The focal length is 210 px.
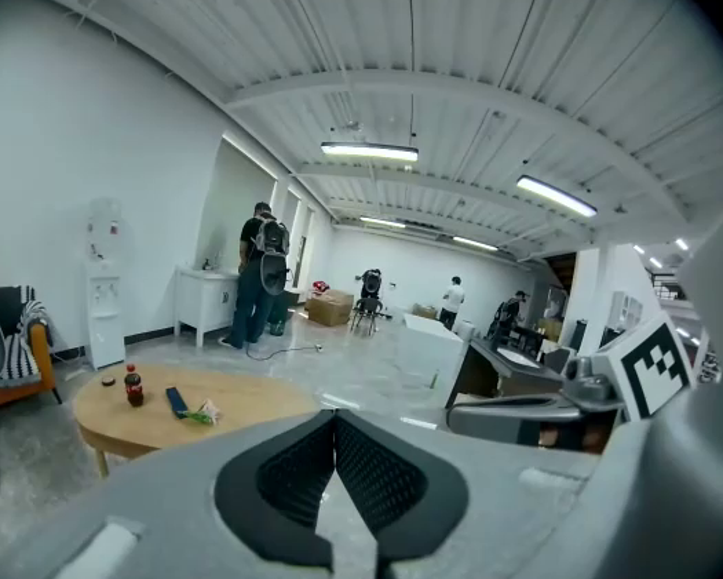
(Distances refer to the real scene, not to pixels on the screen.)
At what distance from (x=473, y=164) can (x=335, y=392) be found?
334.0 cm

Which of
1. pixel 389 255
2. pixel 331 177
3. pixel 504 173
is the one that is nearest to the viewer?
pixel 504 173

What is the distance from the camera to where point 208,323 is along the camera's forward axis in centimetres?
185.3

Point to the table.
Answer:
(216, 401)

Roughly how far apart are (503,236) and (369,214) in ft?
10.916

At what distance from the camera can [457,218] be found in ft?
15.610

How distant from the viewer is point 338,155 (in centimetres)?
307.8

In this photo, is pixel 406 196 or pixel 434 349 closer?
pixel 434 349

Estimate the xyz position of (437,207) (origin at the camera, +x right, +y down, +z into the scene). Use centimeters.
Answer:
(168.8, -182.2, 442.8)

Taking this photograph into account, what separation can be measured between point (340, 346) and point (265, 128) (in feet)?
10.984

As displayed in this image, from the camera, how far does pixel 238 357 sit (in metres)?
1.816

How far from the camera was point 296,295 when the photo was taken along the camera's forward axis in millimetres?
3690

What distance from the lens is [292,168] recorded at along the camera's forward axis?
333.0 cm

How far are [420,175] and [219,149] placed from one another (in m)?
2.968

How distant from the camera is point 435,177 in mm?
3179

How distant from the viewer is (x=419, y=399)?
193.4 centimetres

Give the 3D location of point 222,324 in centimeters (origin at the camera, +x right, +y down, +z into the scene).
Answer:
(-162.0, 39.1, 208.1)

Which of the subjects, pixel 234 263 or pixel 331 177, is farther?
pixel 331 177
